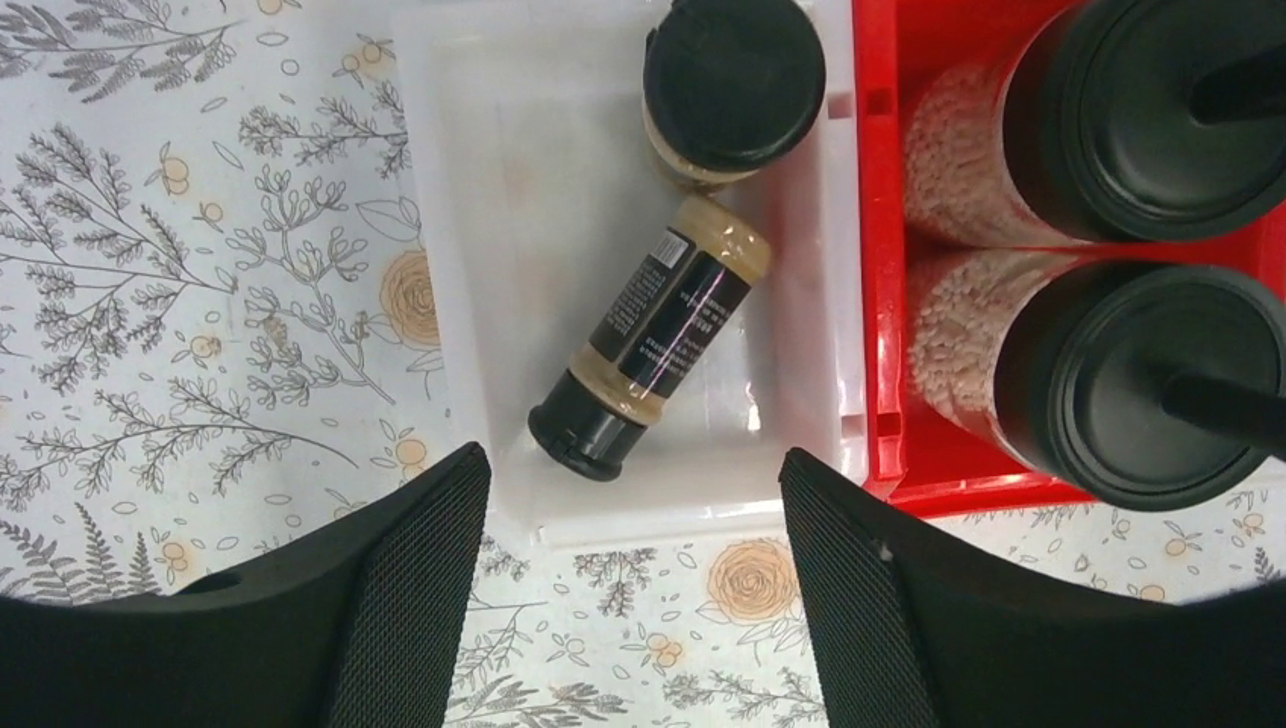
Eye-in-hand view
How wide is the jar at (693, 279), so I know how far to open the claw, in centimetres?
roughly 3.6 centimetres
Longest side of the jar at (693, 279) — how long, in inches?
roughly 4.0 inches
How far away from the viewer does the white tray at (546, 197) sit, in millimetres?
roughly 251 millimetres
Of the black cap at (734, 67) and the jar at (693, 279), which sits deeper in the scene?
the jar
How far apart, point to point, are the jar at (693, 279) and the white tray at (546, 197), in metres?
roughly 0.073 metres
